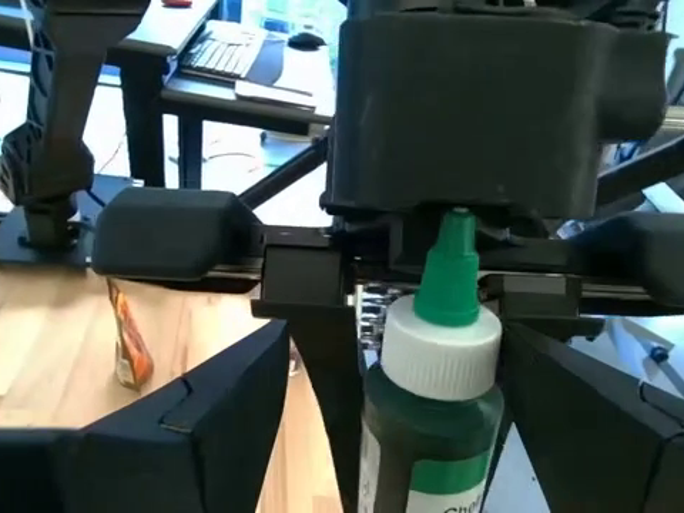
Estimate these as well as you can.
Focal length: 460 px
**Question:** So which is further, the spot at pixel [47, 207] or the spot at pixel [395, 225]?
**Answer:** The spot at pixel [47, 207]

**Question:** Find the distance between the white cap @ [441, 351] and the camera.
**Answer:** Approx. 0.099 meters

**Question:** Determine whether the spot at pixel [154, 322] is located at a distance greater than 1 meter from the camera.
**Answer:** No

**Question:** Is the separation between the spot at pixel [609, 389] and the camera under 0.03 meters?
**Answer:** No

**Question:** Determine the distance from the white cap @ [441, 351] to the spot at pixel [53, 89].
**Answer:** Approx. 0.427 meters

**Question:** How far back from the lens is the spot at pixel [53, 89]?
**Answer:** Approx. 0.392 meters

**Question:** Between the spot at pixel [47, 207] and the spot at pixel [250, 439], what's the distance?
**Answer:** Approx. 0.563 meters

